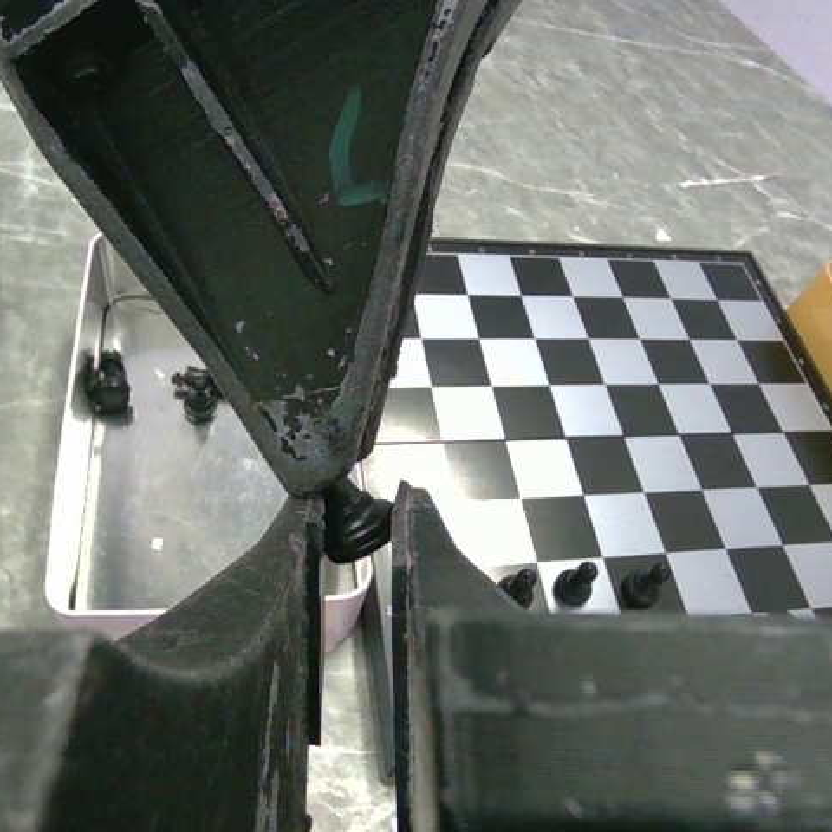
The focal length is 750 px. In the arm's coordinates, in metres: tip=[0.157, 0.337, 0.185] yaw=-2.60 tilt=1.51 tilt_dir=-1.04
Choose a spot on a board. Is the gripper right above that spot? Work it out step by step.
Board: at (612, 425)
Where the gripper would land: (303, 727)
Gap right in the picture: about 0.144 m
Gap up in the picture: about 0.149 m
Picture right, in the arm's axes = (cos(yaw), sin(yaw)) = (cos(-2.60), sin(-2.60)) = (-0.857, -0.516)
Picture up, in the arm's axes = (-sin(yaw), cos(yaw)) = (0.516, -0.857)
Move = gap right * picture right + gap up * picture up = 0.144 * (-0.857, -0.516) + 0.149 * (0.516, -0.857) = (-0.047, -0.202) m
Target = tip + move = (0.157, 0.337) + (-0.047, -0.202) = (0.110, 0.135) m
Length of the move = sqrt((-0.047)^2 + (-0.202)^2) = 0.207 m
Lined up (within 0.02 m)? 0.207 >= 0.02, so no
